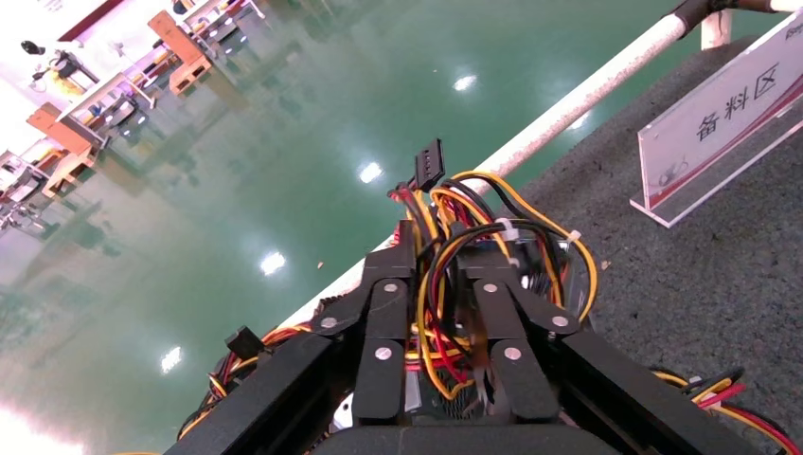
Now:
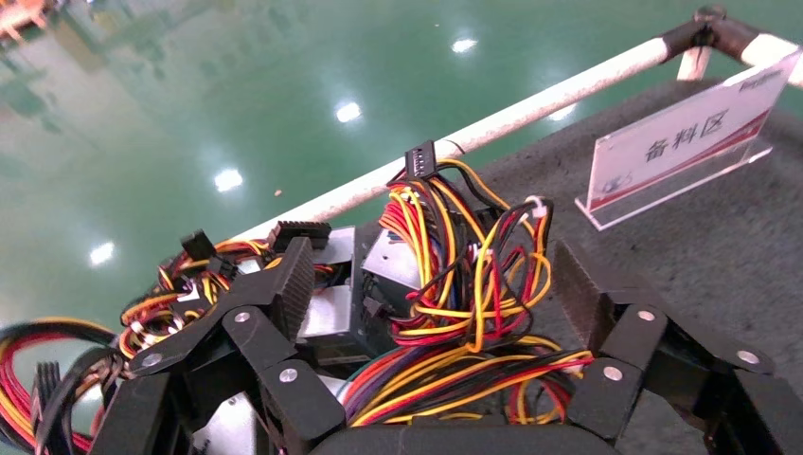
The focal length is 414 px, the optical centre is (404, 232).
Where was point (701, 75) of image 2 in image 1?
[728, 39]
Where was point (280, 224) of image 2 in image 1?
[323, 302]
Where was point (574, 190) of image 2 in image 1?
[625, 191]
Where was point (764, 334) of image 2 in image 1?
out of view
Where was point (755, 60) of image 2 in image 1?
[787, 5]
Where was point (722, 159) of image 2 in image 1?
[785, 118]
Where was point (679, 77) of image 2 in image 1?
[704, 47]
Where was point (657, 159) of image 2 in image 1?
[711, 136]
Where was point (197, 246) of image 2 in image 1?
[243, 344]
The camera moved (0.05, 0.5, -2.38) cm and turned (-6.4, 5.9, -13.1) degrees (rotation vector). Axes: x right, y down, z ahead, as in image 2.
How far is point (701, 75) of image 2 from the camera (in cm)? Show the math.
In image 1: (728, 39)
Lens distortion: small
Without the rotation = (728, 39) rotated by (6.4, -5.9, 13.1) degrees = (716, 71)
Disparity in x = 716 - 701 = 15 px
Pixels from centre = 716 - 404 = 312 px
Depth = (focal length * move right - pixels from centre * move ahead) / disparity = (414 * 0.05 - 312 * (-2.38)) / 15 = (20.7 - (-742.56)) / 15 = 763.26 / 15 = 50.9 cm
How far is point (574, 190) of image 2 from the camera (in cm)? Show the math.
In image 1: (625, 191)
Lens distortion: small
Without the rotation = (625, 191) rotated by (6.4, -5.9, 13.1) degrees = (584, 192)
Disparity in x = 584 - 574 = 10 px
Pixels from centre = 584 - 404 = 180 px
Depth = (focal length * move right - pixels from centre * move ahead) / disparity = (414 * 0.05 - 180 * (-2.38)) / 10 = (20.7 - (-428.4)) / 10 = 449.1 / 10 = 44.9 cm
